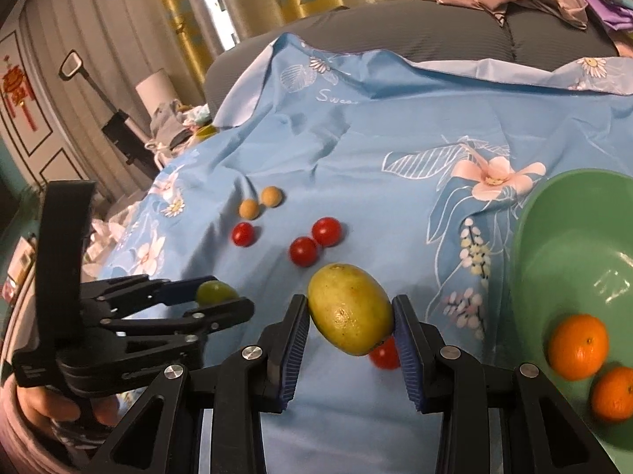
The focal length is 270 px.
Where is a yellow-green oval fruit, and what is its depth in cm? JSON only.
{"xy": [348, 304], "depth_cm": 10.4}
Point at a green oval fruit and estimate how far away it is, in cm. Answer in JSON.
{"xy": [211, 292], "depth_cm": 17.5}
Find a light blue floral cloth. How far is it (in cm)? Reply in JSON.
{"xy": [429, 159], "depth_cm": 27.9}
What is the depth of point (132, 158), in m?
1.02
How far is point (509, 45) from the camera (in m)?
0.38
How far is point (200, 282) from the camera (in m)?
0.20
